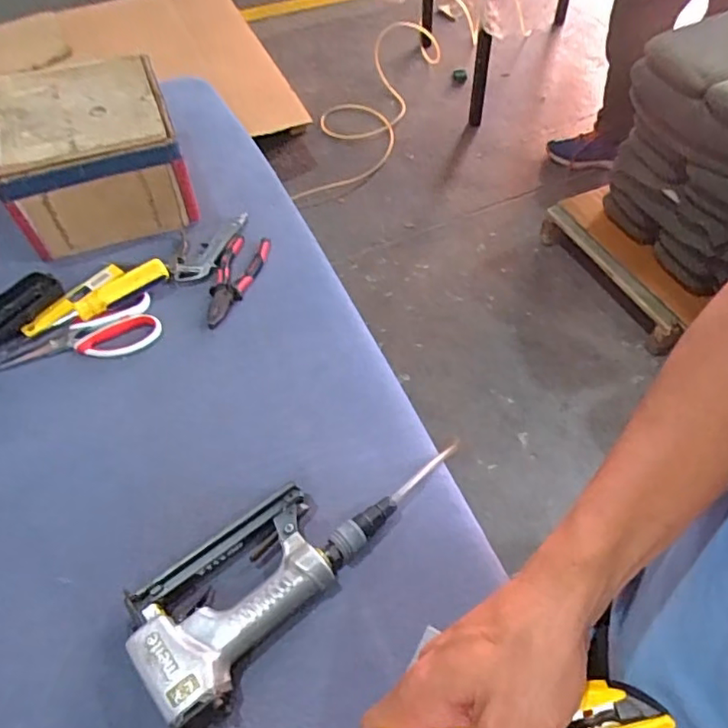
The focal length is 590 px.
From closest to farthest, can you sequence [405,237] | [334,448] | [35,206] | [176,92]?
1. [334,448]
2. [35,206]
3. [176,92]
4. [405,237]

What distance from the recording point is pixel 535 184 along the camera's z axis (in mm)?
2052

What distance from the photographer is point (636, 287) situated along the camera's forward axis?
5.205 feet

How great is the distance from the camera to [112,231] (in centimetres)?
78.9

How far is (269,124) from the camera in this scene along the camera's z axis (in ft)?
8.63

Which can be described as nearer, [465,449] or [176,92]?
[176,92]

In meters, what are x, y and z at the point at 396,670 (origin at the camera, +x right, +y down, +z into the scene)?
(0.027, 0.258, 0.481)

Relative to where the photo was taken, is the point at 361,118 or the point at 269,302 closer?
the point at 269,302

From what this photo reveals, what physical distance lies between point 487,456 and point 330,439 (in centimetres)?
90.0

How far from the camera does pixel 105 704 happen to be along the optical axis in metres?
0.47

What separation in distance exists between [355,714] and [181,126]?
2.726 ft

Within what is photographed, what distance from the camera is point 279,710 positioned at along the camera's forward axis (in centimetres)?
46.5

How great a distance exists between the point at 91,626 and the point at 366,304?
130.2 cm

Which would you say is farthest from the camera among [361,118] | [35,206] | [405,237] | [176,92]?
[361,118]

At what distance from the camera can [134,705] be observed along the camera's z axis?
471 mm

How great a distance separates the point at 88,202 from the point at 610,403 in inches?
50.92

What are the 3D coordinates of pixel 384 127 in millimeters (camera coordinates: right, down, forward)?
(82, -916, 2322)

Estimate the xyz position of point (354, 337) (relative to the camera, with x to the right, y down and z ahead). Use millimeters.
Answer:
(-12, -32, 715)

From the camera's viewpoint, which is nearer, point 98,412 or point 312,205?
point 98,412

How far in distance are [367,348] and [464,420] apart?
2.769 ft

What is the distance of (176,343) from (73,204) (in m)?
0.22

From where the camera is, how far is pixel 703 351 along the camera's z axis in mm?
293

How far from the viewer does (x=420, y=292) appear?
175.3cm
